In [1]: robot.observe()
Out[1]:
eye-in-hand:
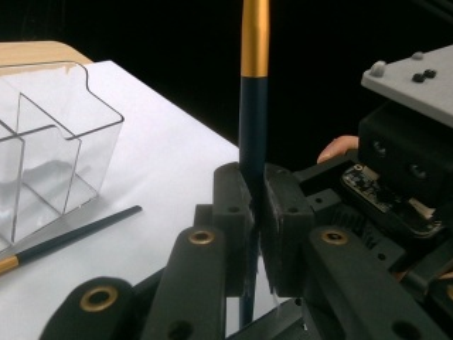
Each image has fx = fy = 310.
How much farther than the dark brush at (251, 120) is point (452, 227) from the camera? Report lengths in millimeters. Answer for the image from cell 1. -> 62 mm
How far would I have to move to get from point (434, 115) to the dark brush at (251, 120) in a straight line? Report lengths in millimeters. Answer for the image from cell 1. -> 83 mm
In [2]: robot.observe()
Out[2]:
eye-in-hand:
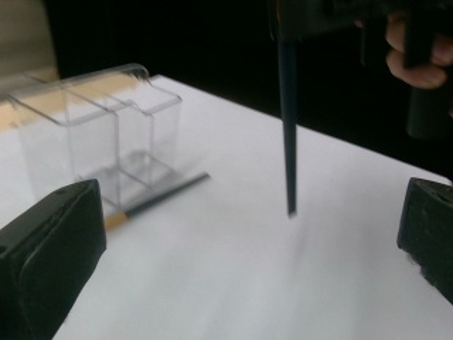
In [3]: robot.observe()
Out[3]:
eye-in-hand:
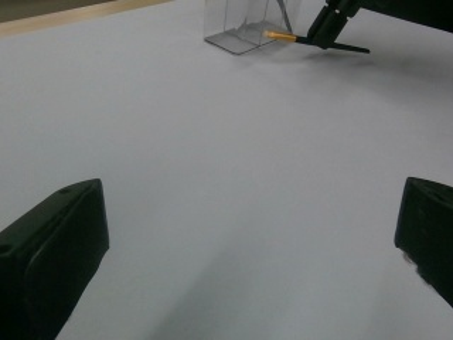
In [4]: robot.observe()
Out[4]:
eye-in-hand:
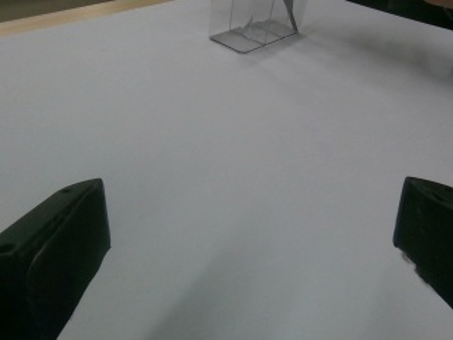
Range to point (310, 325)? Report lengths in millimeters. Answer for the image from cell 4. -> 150 mm
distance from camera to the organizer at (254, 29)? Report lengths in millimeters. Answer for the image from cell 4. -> 351 mm
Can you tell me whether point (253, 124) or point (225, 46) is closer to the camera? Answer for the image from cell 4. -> Point (253, 124)
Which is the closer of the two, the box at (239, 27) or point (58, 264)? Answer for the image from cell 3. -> Point (58, 264)
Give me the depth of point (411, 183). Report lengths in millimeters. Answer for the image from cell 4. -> 85 mm
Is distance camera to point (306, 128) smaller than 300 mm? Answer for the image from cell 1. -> No
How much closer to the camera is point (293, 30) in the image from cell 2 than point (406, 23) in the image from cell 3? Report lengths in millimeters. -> 389 mm
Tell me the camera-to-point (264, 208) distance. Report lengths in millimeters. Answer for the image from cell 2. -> 313 mm
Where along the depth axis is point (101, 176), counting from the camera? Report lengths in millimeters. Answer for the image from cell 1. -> 253 mm
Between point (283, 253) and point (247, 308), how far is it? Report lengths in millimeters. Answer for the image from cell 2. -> 66 mm
